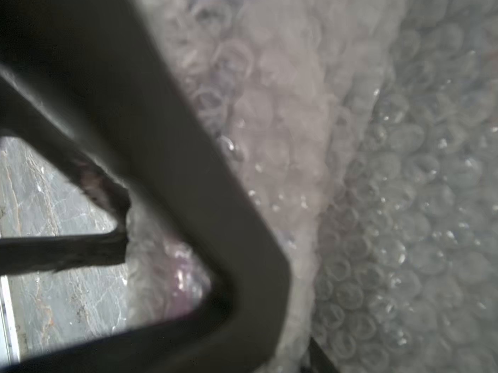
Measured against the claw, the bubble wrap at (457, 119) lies right.
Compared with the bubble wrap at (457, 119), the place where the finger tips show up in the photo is lower.
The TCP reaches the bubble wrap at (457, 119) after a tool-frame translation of 7.3 cm to the right, 7.4 cm up and 1.4 cm forward.
